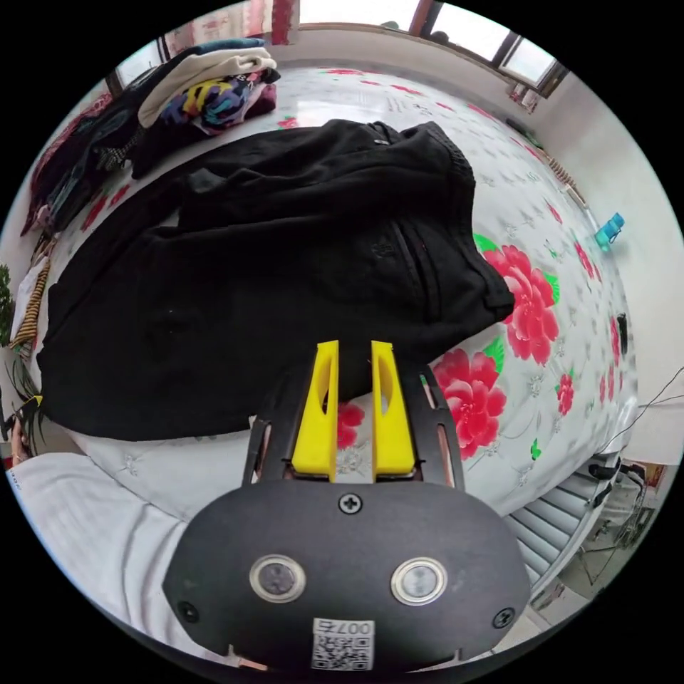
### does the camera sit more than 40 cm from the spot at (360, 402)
No

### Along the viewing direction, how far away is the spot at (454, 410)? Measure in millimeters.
I'd say 207 mm.

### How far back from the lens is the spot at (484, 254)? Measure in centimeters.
The spot at (484, 254) sits about 24.4 cm away.

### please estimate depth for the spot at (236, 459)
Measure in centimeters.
Around 17.9 cm.

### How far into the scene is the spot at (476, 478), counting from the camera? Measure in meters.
That's 0.196 m.

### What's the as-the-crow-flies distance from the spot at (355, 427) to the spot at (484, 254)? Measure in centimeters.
Looks like 31.0 cm.

